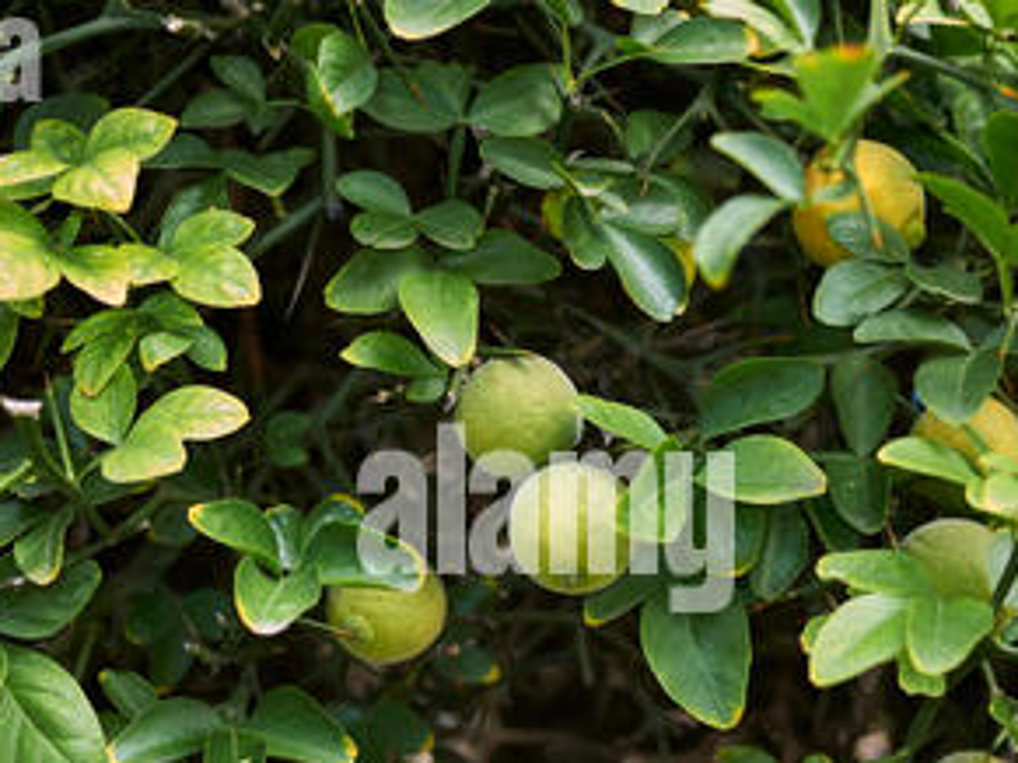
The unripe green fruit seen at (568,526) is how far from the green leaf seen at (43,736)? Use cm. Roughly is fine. around 16 cm
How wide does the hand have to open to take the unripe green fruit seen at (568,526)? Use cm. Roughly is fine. around 4 cm
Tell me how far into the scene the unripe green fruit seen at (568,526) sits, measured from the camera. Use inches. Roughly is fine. around 26 in
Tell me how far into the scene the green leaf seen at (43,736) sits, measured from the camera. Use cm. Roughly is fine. around 66 cm
